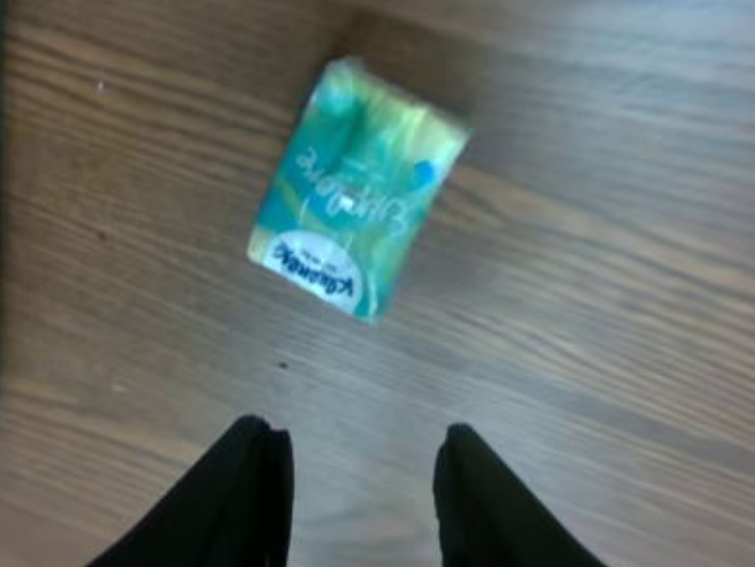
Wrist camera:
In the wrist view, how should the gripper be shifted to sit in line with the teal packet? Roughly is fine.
Right by 1 cm, up by 1 cm.

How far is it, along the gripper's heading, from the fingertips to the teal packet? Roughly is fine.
11 cm.

